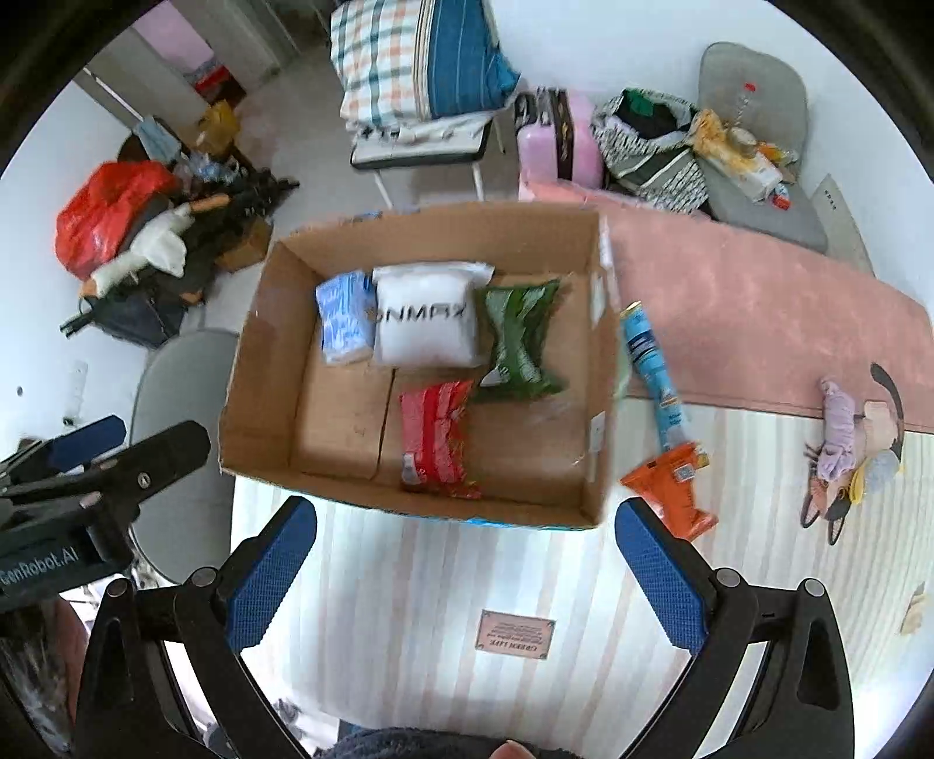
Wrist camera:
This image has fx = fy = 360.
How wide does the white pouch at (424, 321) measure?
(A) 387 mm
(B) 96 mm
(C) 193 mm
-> (B) 96 mm
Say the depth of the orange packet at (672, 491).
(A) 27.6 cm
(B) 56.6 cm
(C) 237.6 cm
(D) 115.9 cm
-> (A) 27.6 cm
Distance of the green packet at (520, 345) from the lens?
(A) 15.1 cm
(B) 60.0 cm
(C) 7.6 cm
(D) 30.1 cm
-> (D) 30.1 cm
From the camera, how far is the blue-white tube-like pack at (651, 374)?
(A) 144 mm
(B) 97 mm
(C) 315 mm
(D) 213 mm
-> (C) 315 mm
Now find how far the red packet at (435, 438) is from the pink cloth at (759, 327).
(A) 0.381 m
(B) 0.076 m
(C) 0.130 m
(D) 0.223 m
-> (A) 0.381 m
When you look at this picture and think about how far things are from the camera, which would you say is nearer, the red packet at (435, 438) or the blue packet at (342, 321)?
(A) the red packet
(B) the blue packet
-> (A) the red packet
